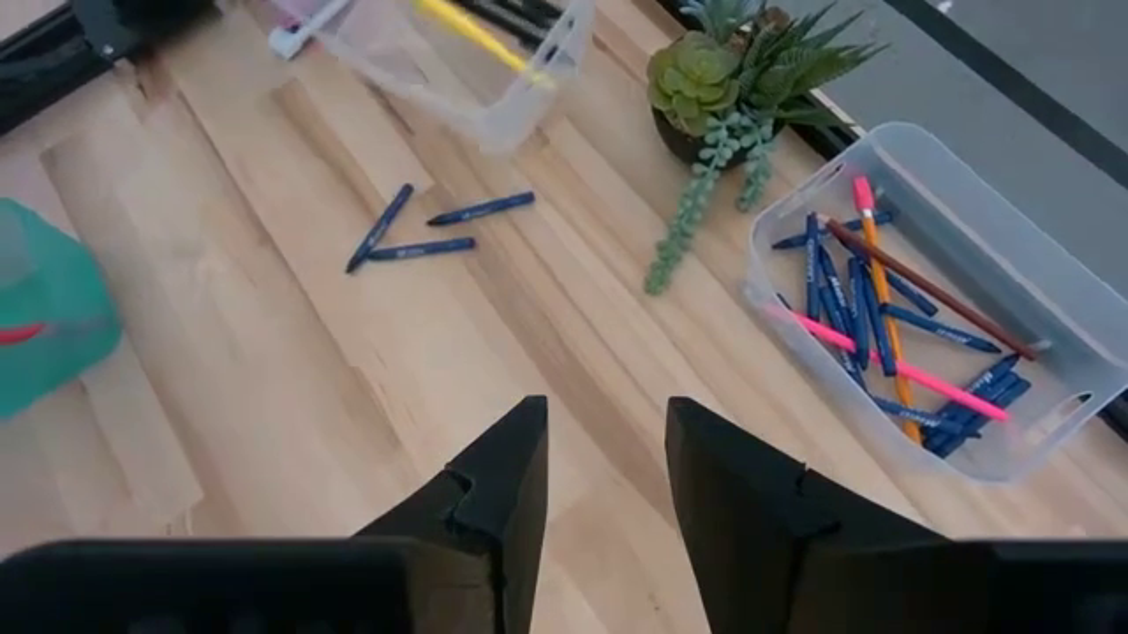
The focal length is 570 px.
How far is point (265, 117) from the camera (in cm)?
50.7
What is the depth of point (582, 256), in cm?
44.0
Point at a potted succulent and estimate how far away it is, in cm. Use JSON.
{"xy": [730, 78], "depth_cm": 38.9}
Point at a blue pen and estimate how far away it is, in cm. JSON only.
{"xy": [487, 208], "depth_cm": 45.5}
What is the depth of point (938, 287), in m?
0.39
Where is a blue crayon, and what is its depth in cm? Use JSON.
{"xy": [949, 333], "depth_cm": 38.9}
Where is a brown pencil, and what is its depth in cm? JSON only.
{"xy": [836, 228], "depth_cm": 40.2}
